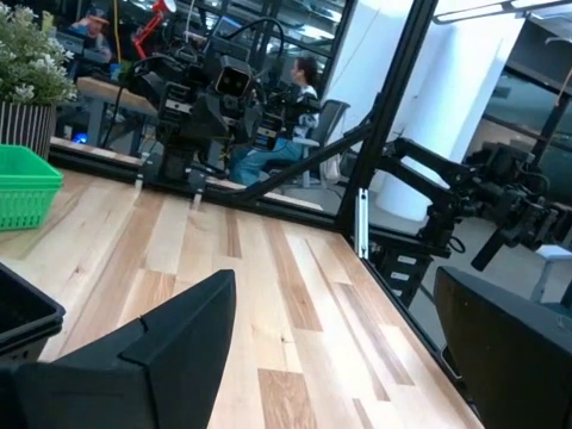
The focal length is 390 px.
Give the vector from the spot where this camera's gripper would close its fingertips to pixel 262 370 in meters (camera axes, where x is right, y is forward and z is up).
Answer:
(-0.036, 0.257, -0.128)

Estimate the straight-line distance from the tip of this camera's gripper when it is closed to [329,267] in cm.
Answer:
54.9

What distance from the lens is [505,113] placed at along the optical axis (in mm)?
4345

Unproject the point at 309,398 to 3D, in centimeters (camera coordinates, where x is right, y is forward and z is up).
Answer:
(2.1, 34.8, -16.8)

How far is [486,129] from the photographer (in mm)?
4468

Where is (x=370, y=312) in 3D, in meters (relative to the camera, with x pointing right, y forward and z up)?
(0.119, 0.540, -0.139)

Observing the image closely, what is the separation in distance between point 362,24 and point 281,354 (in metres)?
4.815

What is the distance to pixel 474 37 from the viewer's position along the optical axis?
409.1cm

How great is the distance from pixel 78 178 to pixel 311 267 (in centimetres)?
43.4

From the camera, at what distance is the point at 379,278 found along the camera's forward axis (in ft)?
2.183

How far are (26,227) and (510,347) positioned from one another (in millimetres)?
524

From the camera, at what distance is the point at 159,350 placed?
6.2cm

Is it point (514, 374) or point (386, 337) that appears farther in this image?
point (386, 337)

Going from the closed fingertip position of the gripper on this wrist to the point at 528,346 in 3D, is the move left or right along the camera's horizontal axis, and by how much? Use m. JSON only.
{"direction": "right", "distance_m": 0.030}

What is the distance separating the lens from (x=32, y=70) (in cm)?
53.8

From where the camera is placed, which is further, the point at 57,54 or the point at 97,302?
the point at 57,54

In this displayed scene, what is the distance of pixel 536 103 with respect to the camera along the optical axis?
13.780ft

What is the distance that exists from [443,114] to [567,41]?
147.8 centimetres

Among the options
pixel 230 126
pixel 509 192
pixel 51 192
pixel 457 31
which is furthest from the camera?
pixel 457 31

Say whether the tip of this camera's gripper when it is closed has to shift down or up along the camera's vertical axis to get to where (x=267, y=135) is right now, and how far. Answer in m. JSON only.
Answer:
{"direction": "up", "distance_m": 0.145}

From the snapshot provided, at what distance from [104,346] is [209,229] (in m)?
0.589

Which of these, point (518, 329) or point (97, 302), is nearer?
point (518, 329)

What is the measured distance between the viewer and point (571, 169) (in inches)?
158.57

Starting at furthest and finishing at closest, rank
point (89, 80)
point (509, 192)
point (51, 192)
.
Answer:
1. point (89, 80)
2. point (509, 192)
3. point (51, 192)

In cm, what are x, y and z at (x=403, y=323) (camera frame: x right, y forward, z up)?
(16.6, 53.8, -15.4)

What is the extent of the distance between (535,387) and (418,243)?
0.873 meters

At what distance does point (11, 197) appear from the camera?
428 millimetres
